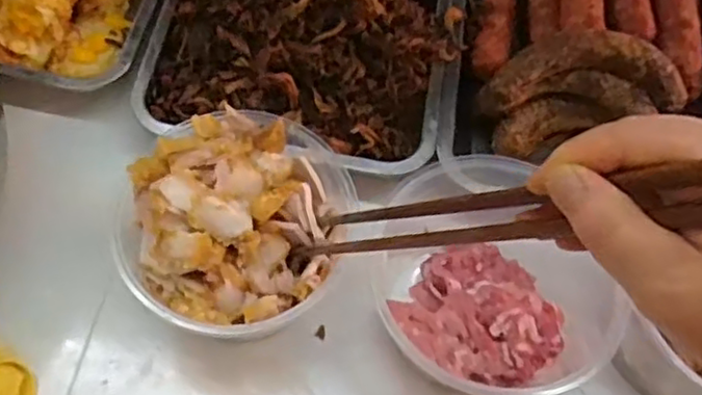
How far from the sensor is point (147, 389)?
0.526 metres

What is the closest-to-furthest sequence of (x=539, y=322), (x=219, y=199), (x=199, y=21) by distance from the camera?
(x=219, y=199), (x=539, y=322), (x=199, y=21)

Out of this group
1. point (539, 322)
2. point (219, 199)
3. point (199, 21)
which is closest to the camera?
point (219, 199)

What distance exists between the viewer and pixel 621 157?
0.846 ft

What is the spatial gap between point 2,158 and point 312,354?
0.980 feet

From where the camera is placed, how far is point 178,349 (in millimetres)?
543

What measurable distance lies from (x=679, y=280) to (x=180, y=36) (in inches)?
19.16

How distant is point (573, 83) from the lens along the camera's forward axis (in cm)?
61.3

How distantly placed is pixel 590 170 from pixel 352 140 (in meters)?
0.348

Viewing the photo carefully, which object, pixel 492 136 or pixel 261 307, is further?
pixel 492 136

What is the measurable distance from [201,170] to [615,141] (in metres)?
0.286

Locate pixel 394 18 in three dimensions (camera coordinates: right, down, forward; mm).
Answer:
(37, -158, 611)

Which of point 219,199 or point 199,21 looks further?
point 199,21

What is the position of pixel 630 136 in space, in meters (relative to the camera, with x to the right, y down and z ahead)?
(0.098, -0.022, 0.256)

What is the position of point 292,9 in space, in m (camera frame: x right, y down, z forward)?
(-0.052, -0.167, 0.608)

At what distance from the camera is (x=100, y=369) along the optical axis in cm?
52.8

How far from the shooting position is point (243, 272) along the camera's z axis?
0.462 metres

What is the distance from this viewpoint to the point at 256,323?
0.447 metres

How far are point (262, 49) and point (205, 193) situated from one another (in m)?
0.200

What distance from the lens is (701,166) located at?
0.237 metres

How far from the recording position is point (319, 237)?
0.462 m

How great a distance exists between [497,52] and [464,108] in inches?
2.29

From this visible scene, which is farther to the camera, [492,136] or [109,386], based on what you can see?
[492,136]
